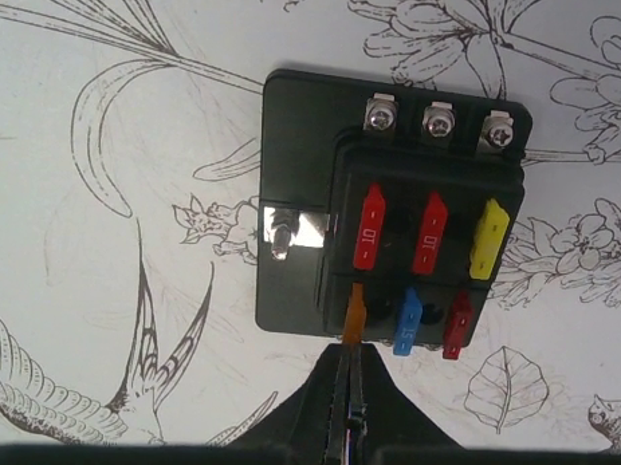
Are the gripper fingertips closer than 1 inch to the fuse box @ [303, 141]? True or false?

False.

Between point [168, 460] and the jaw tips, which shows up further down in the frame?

Point [168, 460].

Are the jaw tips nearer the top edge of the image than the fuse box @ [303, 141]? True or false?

False.

